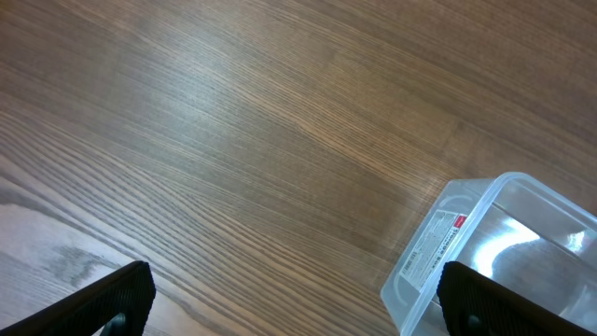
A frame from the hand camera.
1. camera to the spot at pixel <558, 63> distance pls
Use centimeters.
around 35.3 cm
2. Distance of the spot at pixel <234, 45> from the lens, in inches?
around 13.3 in
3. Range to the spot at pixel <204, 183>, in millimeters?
around 339 mm
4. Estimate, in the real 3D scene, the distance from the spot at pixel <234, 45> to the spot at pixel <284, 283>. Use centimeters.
around 27.4 cm
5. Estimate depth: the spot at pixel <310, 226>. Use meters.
around 0.344 m
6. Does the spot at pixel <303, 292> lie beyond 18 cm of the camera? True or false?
true
